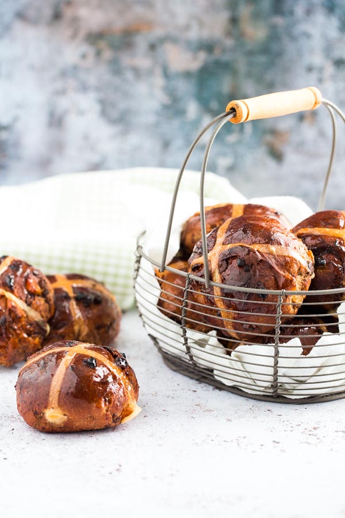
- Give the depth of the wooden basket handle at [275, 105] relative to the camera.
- 0.615m.
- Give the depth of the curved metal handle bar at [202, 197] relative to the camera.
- 0.588m.
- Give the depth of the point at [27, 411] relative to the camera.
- 0.586m.
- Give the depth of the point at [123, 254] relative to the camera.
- 0.849m.
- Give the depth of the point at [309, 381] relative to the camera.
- 0.623m.
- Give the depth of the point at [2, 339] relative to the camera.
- 0.677m.
